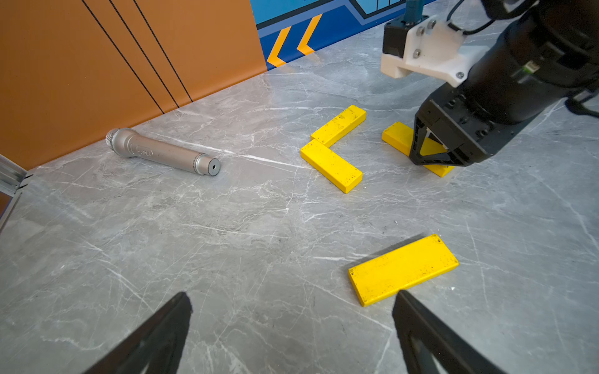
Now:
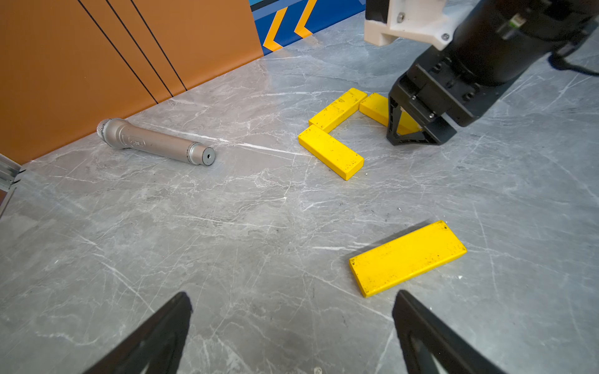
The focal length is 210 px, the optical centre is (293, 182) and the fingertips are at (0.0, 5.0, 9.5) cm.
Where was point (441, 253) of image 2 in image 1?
[435, 265]
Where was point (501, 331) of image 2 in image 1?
[491, 340]
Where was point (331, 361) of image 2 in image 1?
[331, 368]
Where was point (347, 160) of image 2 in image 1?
[346, 174]
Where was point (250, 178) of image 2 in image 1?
[254, 189]
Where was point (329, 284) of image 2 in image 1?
[329, 293]
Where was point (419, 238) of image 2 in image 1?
[415, 251]
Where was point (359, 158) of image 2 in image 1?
[358, 172]
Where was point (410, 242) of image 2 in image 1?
[406, 254]
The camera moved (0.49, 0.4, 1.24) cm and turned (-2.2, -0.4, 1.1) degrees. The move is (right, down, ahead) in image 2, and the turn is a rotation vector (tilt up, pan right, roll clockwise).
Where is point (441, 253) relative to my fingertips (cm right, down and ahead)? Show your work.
Match in image 1: (435, 265)
Lens distortion: small
Corrected for the turn = (435, 265) rotated by (2.2, 0.4, -1.1) degrees = (437, 253)
Shift in x = 437 - 441 = -4 px, too small to triangulate
Estimated depth ≈ 17.3 cm
Right of the camera ≈ 12.3 cm
Down from the camera ≈ 5.5 cm
Offset = (right, down, depth) - fingertips = (12.3, 5.5, 17.3) - (0.0, 5.0, 9.5) = (12.3, 0.5, 7.8) cm
Is that point where the fingertips would close? no
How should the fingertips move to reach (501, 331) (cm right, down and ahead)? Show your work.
Match in image 1: (491, 340)
Lens distortion: small
Corrected for the turn = (491, 340) rotated by (2.2, 0.4, -1.1) degrees = (491, 325)
Shift in x = 491 - 501 = -10 px
Pixels from centre = 491 - 293 = 198 px
Depth = (focal length × move right - pixels from centre × move ahead) / shift = (210 × 0.49 - 198 × 1.24) / (-10) = (102.9 - 245.52) / (-10) = -142.62 / (-10) = 14.3 cm
Right of the camera ≈ 14.2 cm
Down from the camera ≈ 9.5 cm
Offset = (right, down, depth) - fingertips = (14.2, 9.5, 14.3) - (0.0, 5.0, 9.5) = (14.2, 4.5, 4.8) cm
Is that point where the fingertips would close? no
